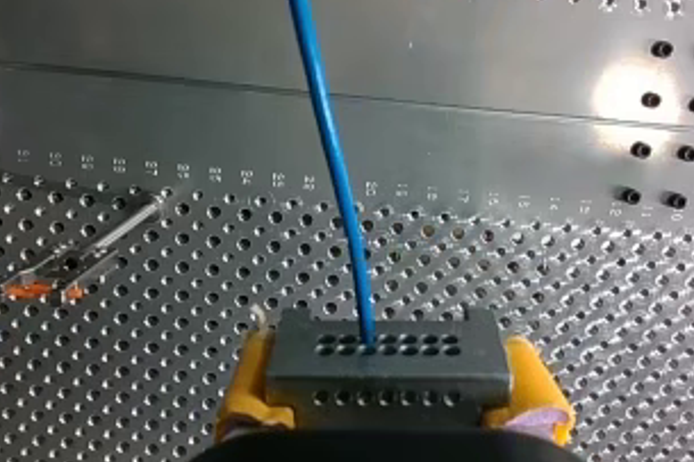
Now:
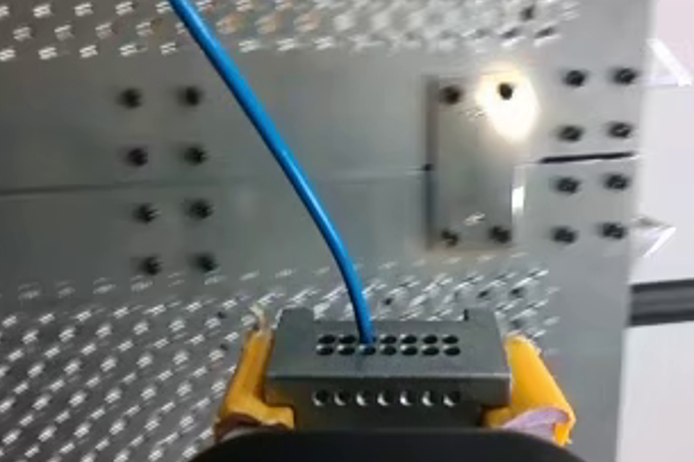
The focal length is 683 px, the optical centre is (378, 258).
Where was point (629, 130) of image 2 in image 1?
out of view
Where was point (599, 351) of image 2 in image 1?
out of view
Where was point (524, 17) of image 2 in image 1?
out of view
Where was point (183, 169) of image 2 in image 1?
[684, 117]
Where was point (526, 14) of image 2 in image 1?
out of view
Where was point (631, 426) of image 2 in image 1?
out of view
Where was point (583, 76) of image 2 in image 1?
out of view
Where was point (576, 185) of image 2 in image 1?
out of view
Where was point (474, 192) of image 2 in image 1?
out of view
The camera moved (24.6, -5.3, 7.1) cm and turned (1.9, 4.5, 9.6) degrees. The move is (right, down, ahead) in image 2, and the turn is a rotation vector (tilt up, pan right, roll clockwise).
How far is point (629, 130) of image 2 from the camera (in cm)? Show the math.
In image 1: out of view, so can't triangulate
Estimated depth ≈ 39.9 cm
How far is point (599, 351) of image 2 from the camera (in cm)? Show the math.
In image 1: out of view, so can't triangulate
Estimated depth ≈ 43.5 cm
